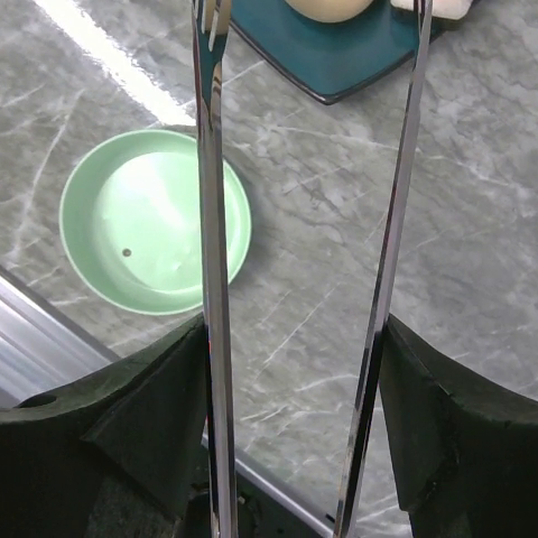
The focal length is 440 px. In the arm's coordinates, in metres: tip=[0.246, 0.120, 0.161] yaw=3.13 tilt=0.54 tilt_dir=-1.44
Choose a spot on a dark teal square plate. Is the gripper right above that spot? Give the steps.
Dark teal square plate: pixel (331, 61)
Spot straight below the gripper: (324, 216)
Error right in the image ≈ 0.005 m
Error up in the image ≈ 0.092 m
Image right, in the arm's axes = (cos(yaw), sin(yaw)) = (cos(3.13), sin(3.13)) = (-1.000, 0.012)
Image up, in the arm's axes = (-sin(yaw), cos(yaw)) = (-0.012, -1.000)
Move = error right * image right + error up * image up = 0.005 * (-1.000, 0.012) + 0.092 * (-0.012, -1.000) = (-0.006, -0.092) m
New position = tip + move = (0.246, 0.120) + (-0.006, -0.092) = (0.240, 0.028) m
Distance to move = sqrt((-0.006)^2 + (-0.092)^2) = 0.092 m
Lined up (within 0.02 m)? 0.092 >= 0.02, so no
